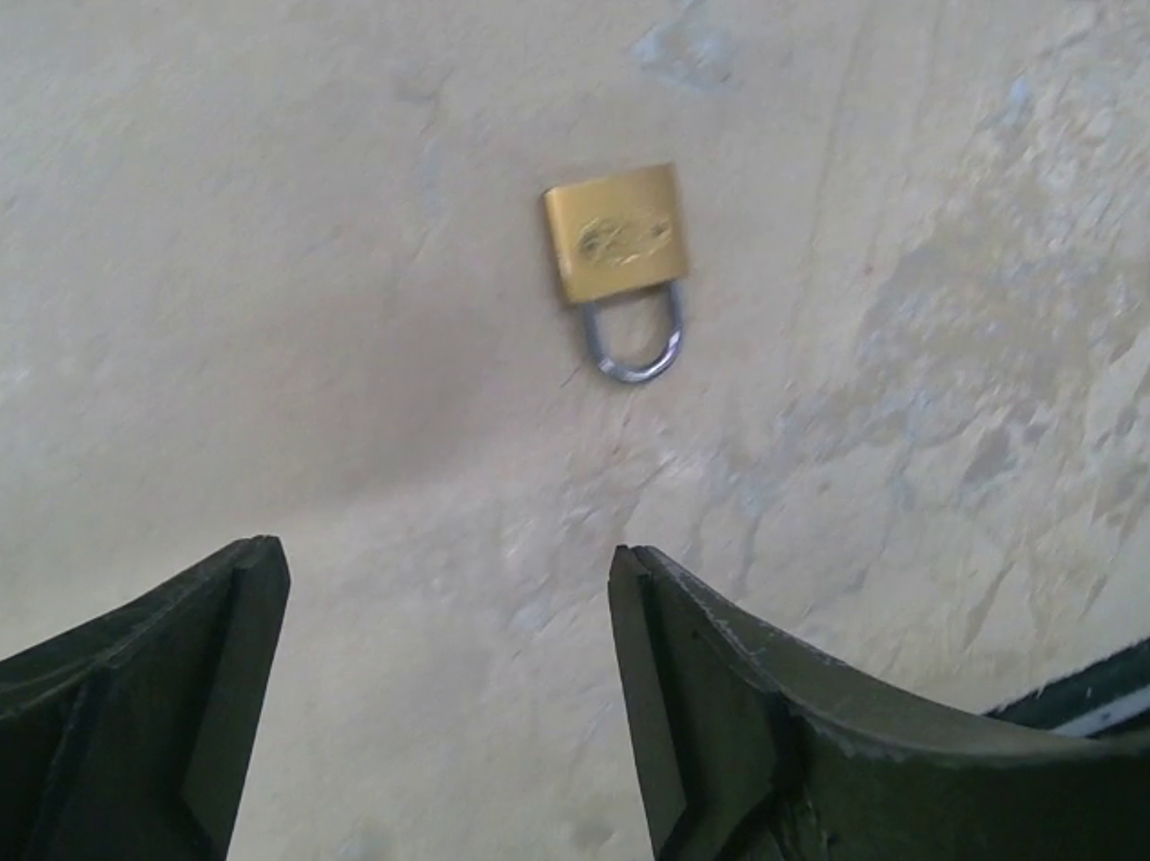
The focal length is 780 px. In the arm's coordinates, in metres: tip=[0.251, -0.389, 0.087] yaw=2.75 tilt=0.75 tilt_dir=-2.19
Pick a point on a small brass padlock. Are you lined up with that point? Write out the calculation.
Small brass padlock: at (617, 231)
Going straight down, the gripper lands at: (400, 489)
Offset right in the picture ~ 0.058 m
Offset up in the picture ~ 0.073 m
Picture right, in the arm's axes = (cos(yaw), sin(yaw)) = (cos(2.75), sin(2.75)) = (-0.924, 0.382)
Picture up, in the arm's axes = (-sin(yaw), cos(yaw)) = (-0.382, -0.924)
Move = offset right * picture right + offset up * picture up = 0.058 * (-0.924, 0.382) + 0.073 * (-0.382, -0.924) = (-0.081, -0.045) m
Goal = tip + move = (0.251, -0.389) + (-0.081, -0.045) = (0.170, -0.434) m
Distance to move = sqrt((-0.081)**2 + (-0.045)**2) = 0.093 m
Lined up (within 0.02 m)? 0.093 >= 0.02, so no
